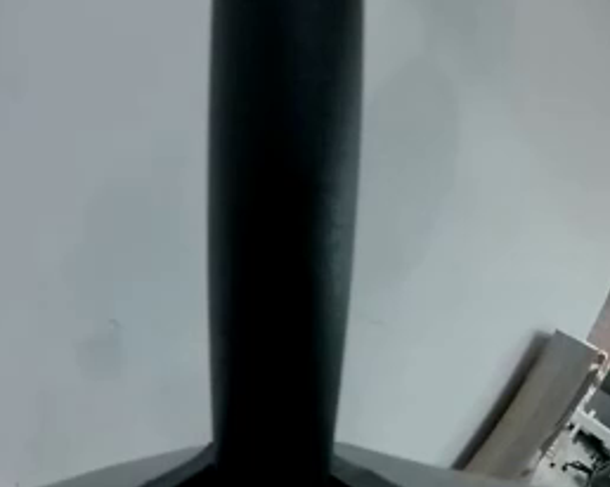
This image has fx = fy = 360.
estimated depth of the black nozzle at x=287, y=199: 0.062 m
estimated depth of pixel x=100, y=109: 0.229 m
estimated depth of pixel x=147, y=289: 0.290 m
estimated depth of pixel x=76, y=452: 0.291 m
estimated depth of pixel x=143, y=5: 0.222 m
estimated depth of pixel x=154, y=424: 0.335 m
